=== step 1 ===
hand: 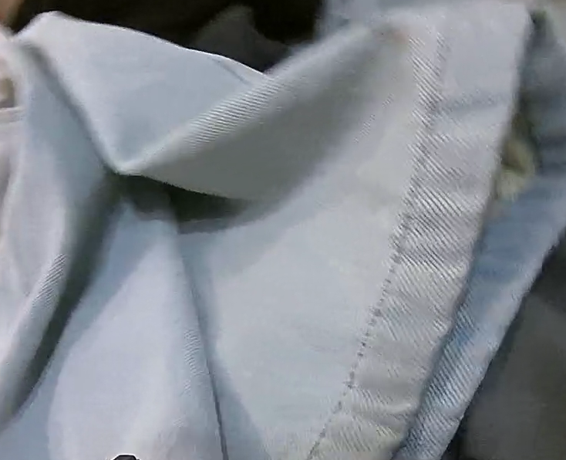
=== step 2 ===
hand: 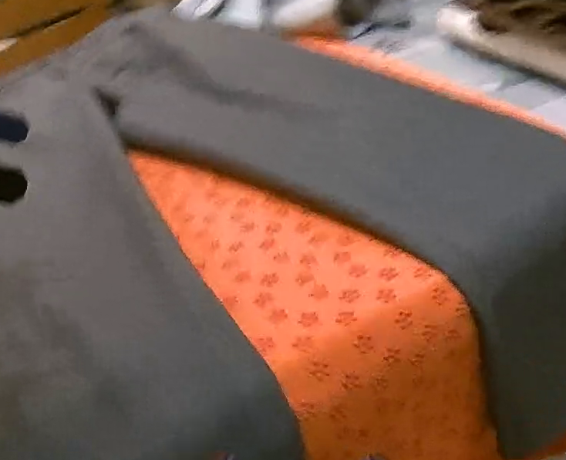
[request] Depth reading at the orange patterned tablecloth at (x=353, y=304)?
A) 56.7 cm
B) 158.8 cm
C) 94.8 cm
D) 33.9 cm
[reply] D
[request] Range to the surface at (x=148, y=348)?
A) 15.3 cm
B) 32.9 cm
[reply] B
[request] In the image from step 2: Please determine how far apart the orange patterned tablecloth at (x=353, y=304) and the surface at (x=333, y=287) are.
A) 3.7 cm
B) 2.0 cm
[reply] B
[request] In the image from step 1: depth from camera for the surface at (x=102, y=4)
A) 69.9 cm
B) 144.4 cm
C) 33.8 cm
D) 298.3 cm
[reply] C
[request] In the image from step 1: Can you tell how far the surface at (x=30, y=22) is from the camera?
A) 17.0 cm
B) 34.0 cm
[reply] B
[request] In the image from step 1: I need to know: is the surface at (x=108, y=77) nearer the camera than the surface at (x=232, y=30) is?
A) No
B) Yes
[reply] B
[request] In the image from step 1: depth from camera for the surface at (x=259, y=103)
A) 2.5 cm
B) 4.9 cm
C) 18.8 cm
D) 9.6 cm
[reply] C
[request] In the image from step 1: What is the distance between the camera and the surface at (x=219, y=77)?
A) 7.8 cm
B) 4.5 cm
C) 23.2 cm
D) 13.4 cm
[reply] C
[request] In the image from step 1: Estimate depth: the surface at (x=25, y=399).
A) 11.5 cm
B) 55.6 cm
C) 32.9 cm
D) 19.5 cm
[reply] D
